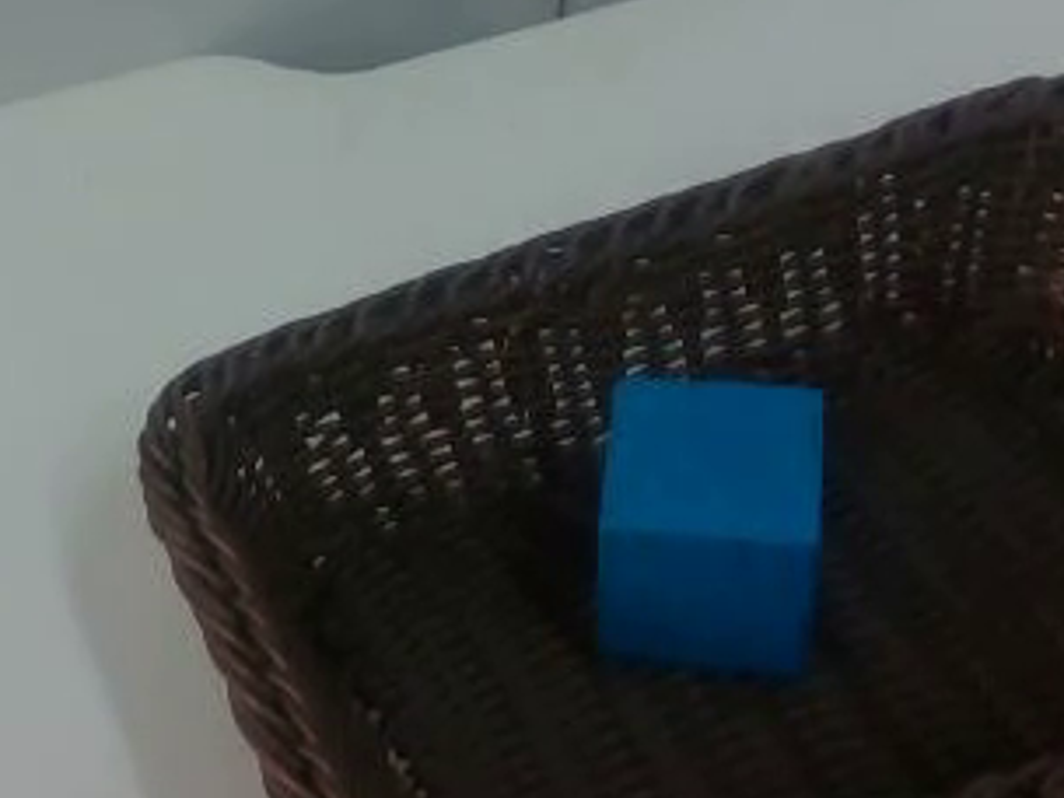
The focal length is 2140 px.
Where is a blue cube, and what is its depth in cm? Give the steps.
Pixel: (708, 540)
Edges: (700, 665), (720, 382)
Apparent span = sqrt((720 - 700)^2 + (665 - 382)^2) = 284 px
Physical span ≈ 6.8 cm
Depth = focal length * physical span / apparent span = 2140 * 6.8 / 284 = 51.2 cm
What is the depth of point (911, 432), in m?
0.571
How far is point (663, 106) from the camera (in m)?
0.683
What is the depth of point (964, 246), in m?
0.582
